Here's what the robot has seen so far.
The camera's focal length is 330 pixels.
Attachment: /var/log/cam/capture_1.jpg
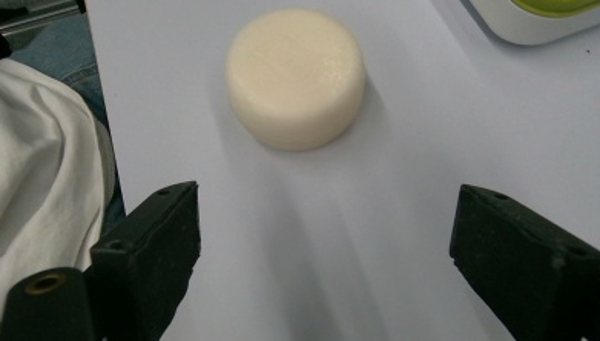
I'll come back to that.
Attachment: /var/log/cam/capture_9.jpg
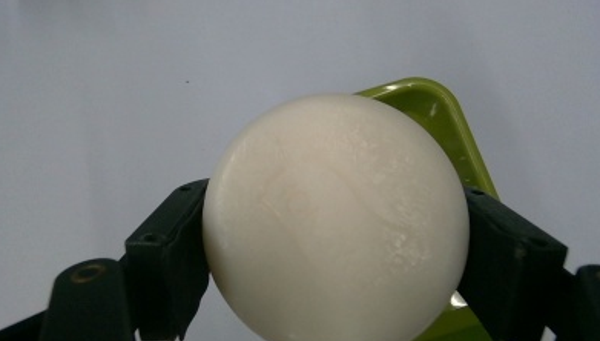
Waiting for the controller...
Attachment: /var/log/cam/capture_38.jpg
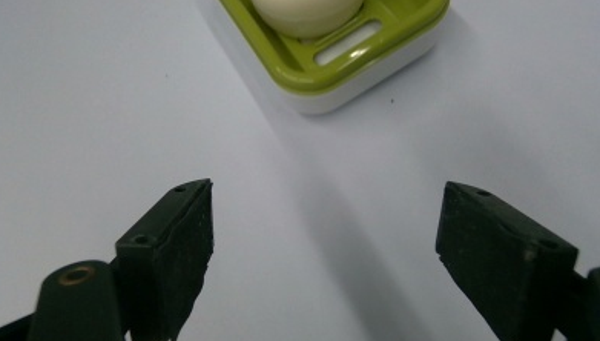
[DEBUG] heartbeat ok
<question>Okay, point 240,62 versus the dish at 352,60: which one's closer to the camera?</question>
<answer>Looking at point 240,62 and the dish at 352,60, what sits nearer the lens is the dish at 352,60.</answer>
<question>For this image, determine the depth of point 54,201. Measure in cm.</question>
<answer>In camera coordinates, point 54,201 has a depth of 19.5 centimeters.</answer>
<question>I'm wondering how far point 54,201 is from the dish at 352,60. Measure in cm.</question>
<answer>The distance separating the dish at 352,60 and point 54,201 is roughly 18.9 centimeters.</answer>
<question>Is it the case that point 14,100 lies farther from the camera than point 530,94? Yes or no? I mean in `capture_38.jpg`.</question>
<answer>yes</answer>
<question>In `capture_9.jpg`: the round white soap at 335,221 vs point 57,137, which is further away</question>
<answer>When the round white soap at 335,221 and point 57,137 are compared by camera distance, the farther is point 57,137.</answer>
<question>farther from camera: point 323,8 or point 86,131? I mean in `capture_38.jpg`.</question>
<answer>Of point 323,8 and point 86,131, the more remote from the camera is point 86,131.</answer>
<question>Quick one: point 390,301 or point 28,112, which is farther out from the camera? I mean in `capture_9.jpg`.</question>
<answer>Comparing point 28,112 with point 390,301, the object at greater depth is point 28,112.</answer>
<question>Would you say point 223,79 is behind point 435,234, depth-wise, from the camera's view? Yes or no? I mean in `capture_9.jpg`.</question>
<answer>yes</answer>
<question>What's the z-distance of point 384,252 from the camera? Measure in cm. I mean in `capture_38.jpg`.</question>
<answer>Along the camera's viewing axis, point 384,252 is 15.3 centimeters out.</answer>
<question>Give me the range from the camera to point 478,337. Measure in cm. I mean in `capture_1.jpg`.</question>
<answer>From the lens, point 478,337 is about 13.7 centimeters away.</answer>
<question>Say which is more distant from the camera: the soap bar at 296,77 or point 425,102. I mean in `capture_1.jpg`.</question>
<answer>Of the soap bar at 296,77 and point 425,102, the more remote from the camera is point 425,102.</answer>
